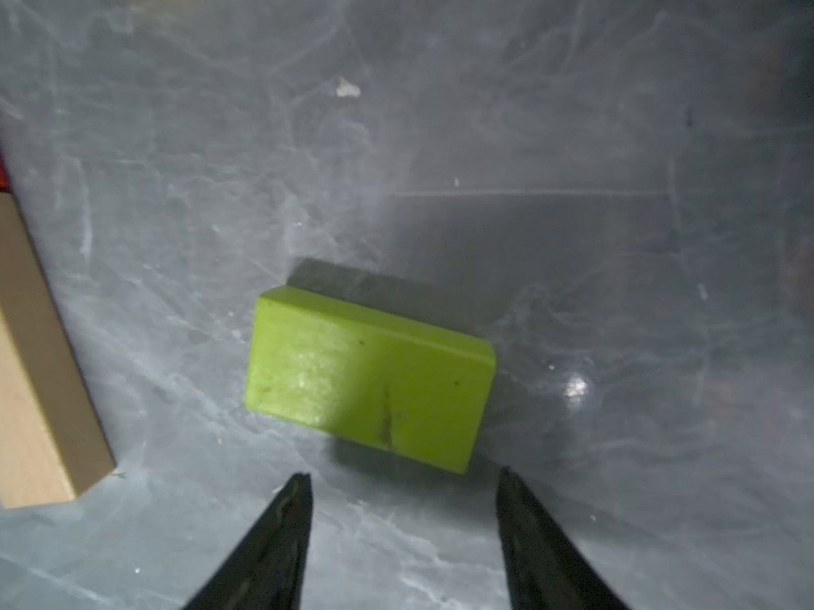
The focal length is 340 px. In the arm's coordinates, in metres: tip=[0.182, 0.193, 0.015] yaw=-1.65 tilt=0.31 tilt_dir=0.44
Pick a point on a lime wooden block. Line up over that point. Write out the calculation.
Lime wooden block: at (363, 373)
Spot straight below the gripper: (395, 468)
Error right in the image ≈ -0.006 m
Error up in the image ≈ 0.036 m
Image right, in the arm's axes = (cos(yaw), sin(yaw)) = (cos(-1.65), sin(-1.65)) = (-0.079, -0.997)
Image up, in the arm's axes = (-sin(yaw), cos(yaw)) = (0.997, -0.079)
Move = error right × image right + error up × image up = -0.006 × (-0.079, -0.997) + 0.036 × (0.997, -0.079) = (0.036, 0.003) m
Goal = tip + move = (0.182, 0.193) + (0.036, 0.003) = (0.218, 0.196) m
Length of the move = √(0.036² + 0.003²) = 0.036 m
Lined up to begin with (within 0.02 m)? 0.036 ≥ 0.02, so no
